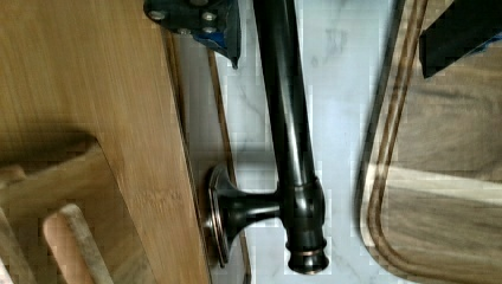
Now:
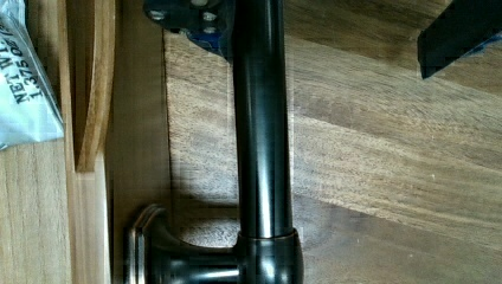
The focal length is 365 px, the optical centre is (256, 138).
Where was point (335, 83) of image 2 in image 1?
out of view
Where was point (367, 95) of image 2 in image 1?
out of view
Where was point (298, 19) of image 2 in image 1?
out of view
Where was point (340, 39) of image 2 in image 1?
out of view
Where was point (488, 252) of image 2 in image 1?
out of view
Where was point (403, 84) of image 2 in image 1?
out of view
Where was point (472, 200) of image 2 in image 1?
out of view
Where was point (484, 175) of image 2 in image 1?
out of view
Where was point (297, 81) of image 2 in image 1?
out of view
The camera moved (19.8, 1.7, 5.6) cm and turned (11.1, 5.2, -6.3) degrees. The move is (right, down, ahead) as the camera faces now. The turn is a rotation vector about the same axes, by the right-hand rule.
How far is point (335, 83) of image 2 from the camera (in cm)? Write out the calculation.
Same point in image 1: out of view, so can't triangulate
Estimated depth: about 21.1 cm
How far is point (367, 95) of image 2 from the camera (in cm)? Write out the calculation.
Same point in image 1: out of view, so can't triangulate
Estimated depth: about 21.2 cm
